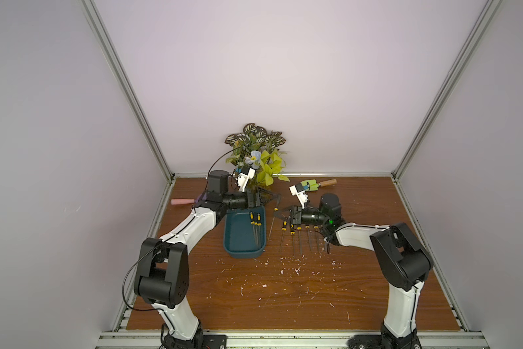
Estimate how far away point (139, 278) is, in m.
0.488
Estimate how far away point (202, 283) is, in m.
0.891
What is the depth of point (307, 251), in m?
0.973
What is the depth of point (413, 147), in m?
1.106
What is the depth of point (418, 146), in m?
1.099
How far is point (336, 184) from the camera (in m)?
1.185
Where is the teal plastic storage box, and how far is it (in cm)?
(243, 240), 99.8 cm
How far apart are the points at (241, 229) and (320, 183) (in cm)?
45.1
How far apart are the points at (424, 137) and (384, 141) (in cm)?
16.2
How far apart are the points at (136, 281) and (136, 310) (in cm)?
5.4
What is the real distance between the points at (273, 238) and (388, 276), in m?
0.527
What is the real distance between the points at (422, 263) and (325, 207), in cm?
30.2
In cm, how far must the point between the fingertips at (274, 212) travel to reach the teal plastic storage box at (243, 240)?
22.9
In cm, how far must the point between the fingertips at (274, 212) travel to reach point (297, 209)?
8.3
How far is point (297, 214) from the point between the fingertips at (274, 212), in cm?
9.6
